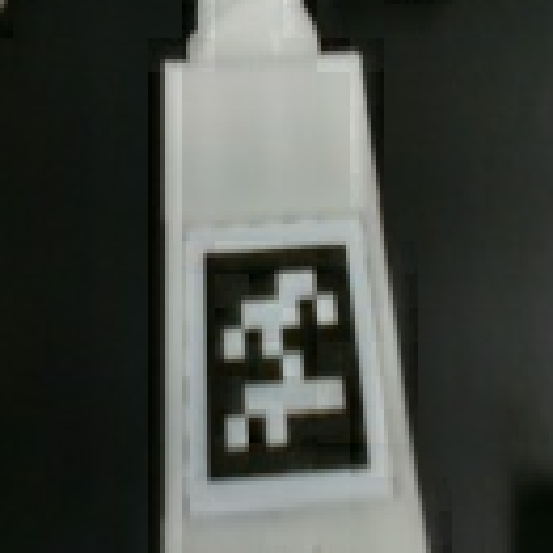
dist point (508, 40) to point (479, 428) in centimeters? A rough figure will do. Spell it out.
Seven centimetres

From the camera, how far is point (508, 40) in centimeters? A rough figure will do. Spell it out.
Twenty-two centimetres

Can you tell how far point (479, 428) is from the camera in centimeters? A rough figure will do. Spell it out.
Nineteen centimetres

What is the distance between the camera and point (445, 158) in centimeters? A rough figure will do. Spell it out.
Twenty-one centimetres

